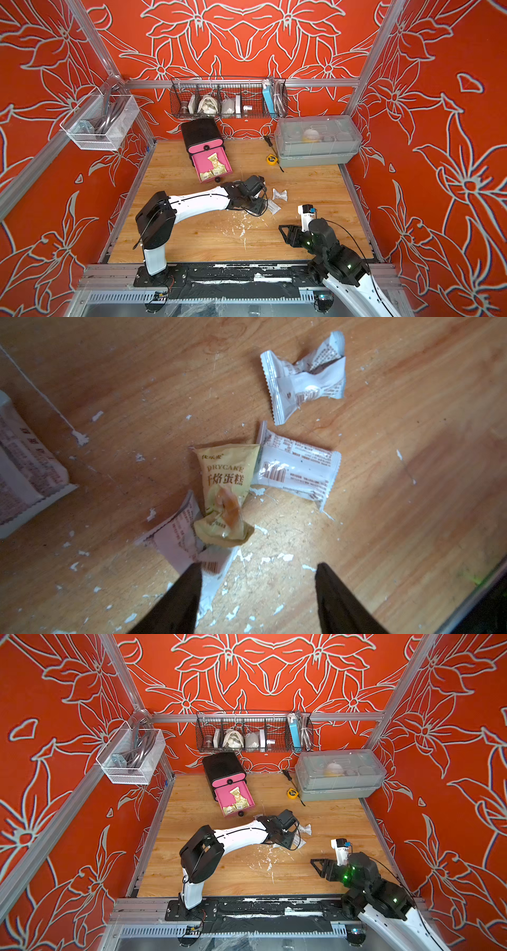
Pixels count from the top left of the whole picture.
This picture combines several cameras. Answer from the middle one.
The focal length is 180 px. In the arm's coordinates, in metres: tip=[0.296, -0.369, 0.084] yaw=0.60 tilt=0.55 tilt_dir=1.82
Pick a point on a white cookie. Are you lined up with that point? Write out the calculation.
White cookie: at (176, 539)
Spot straight below the gripper: (246, 547)
Offset right in the picture ~ -0.052 m
Offset up in the picture ~ 0.003 m
Picture right, in the arm's axes = (cos(yaw), sin(yaw)) = (cos(0.60), sin(0.60)) = (0.825, 0.565)
Picture up, in the arm's axes = (-sin(yaw), cos(yaw)) = (-0.565, 0.825)
Move = offset right * picture right + offset up * picture up = -0.052 * (0.825, 0.565) + 0.003 * (-0.565, 0.825) = (-0.045, -0.027) m
Goal = tip + move = (0.296, -0.369) + (-0.045, -0.027) = (0.251, -0.396) m
Length of the move = sqrt((-0.045)**2 + (-0.027)**2) = 0.052 m
Lined up (within 0.02 m)? 0.052 >= 0.02, so no
